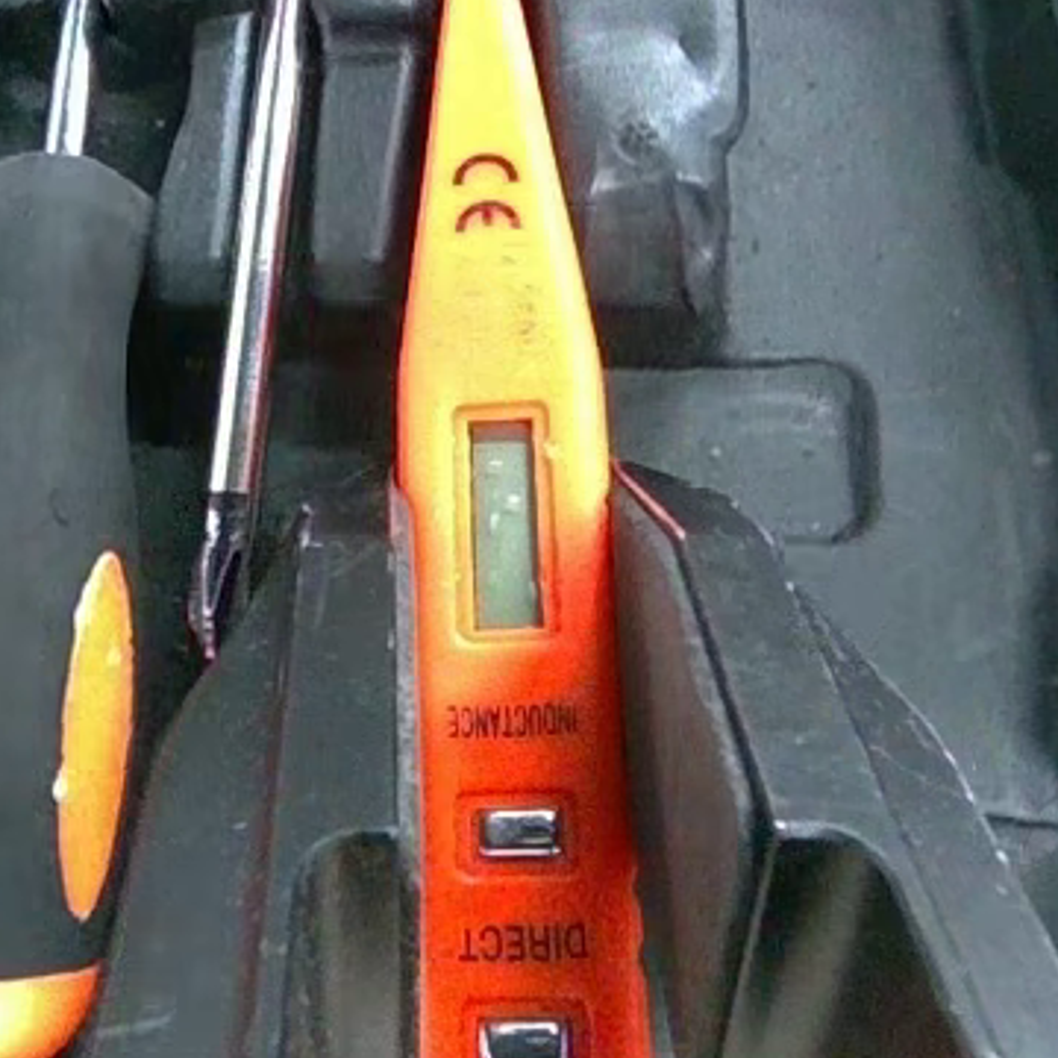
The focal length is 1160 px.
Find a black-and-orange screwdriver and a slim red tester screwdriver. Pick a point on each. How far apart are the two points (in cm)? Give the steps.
Black-and-orange screwdriver: pixel (1, 739), depth ~ 9.1 cm
Slim red tester screwdriver: pixel (498, 474), depth ~ 8.8 cm
Gap in the image plane ~ 4.4 cm
Depth gap = 9.1 - 8.8 = 0.3 cm
Distance = sqrt(gap in the image plane**2 + depth gap**2) = sqrt(4.4**2 + 0.3**2) = 4.4 cm
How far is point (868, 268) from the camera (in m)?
0.120
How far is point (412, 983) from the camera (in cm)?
6.1
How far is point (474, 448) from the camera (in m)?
0.089
